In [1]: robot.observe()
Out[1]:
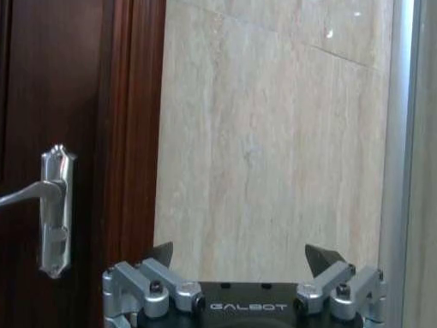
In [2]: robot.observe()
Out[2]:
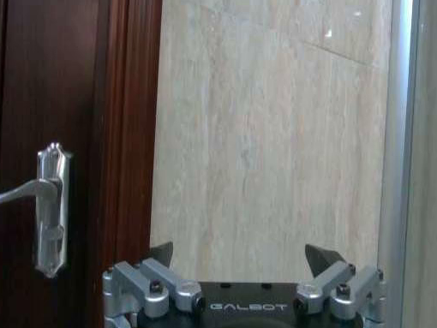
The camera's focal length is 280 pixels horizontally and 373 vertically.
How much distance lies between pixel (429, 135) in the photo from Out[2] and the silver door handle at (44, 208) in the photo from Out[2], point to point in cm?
66.2 centimeters
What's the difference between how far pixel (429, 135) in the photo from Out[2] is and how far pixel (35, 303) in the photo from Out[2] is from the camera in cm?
11.9 centimeters
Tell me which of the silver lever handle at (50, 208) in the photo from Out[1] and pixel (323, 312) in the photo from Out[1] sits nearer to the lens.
pixel (323, 312) in the photo from Out[1]
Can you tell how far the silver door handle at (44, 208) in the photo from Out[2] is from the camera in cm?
38.7 centimeters
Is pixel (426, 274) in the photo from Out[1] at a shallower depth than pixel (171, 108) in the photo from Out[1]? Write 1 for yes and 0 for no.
0
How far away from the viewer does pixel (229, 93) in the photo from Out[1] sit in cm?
41.1 centimeters
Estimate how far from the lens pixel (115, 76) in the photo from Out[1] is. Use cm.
33.9 centimeters
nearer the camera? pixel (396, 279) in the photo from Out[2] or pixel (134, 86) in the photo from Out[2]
pixel (134, 86) in the photo from Out[2]
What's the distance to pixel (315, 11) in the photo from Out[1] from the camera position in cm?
47.3 centimeters
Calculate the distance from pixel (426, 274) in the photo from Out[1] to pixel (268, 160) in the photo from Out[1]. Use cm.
35.5 centimeters
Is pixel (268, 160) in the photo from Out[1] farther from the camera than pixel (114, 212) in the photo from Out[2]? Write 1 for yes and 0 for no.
1
